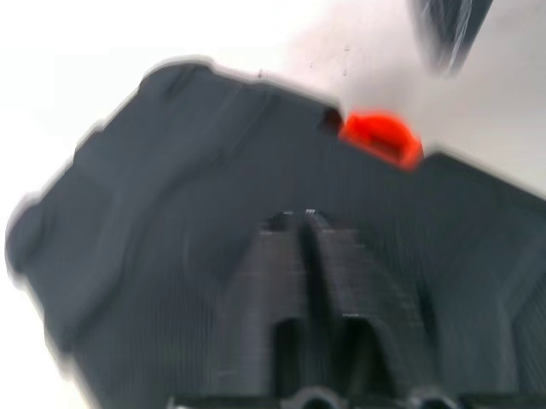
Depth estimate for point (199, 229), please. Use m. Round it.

0.12 metres

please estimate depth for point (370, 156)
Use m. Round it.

0.12 metres

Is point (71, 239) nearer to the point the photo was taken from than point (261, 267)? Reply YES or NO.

NO

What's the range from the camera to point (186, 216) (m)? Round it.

0.13 metres

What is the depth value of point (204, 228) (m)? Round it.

0.12 metres

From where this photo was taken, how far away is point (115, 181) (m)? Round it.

0.15 metres

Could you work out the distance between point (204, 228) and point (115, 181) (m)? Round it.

0.05 metres

